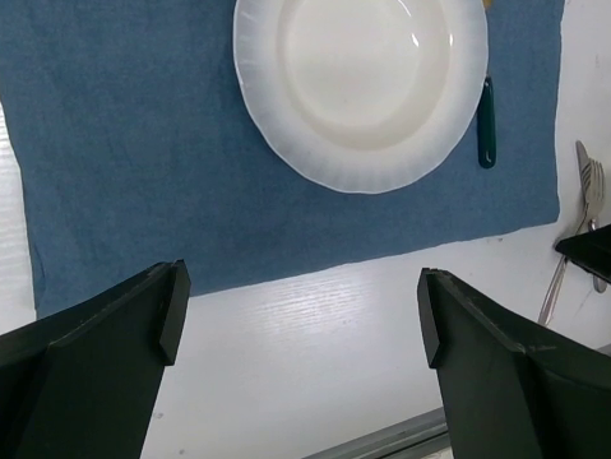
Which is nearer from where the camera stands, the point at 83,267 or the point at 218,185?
the point at 83,267

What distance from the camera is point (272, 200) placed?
38.3 cm

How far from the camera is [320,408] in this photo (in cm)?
44.8

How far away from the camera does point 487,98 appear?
0.444 meters

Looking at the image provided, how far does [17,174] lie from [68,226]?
0.144 ft

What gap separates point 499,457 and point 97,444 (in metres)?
0.077

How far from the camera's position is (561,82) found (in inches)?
19.22

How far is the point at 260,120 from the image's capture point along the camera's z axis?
335mm

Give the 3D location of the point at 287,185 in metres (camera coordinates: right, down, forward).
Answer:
(-0.013, -0.034, 0.385)

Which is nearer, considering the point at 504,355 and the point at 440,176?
the point at 504,355

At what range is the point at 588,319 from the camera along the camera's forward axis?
581mm

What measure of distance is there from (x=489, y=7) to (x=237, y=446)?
17.11 inches

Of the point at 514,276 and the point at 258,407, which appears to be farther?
the point at 514,276

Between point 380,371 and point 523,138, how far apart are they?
10.31 inches

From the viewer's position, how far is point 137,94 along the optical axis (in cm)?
32.9

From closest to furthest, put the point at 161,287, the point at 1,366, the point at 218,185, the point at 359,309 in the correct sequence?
the point at 1,366, the point at 161,287, the point at 218,185, the point at 359,309

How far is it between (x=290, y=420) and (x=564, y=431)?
1.313ft

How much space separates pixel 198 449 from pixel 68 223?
0.208 metres

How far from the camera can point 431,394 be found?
1.643 ft

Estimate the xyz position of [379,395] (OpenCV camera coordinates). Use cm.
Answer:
(7.0, 15.7, 47.3)

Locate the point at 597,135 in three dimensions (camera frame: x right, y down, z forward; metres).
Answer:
(0.315, -0.101, 0.525)

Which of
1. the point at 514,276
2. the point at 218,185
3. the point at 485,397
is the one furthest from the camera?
the point at 514,276

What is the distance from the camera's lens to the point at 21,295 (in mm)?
331
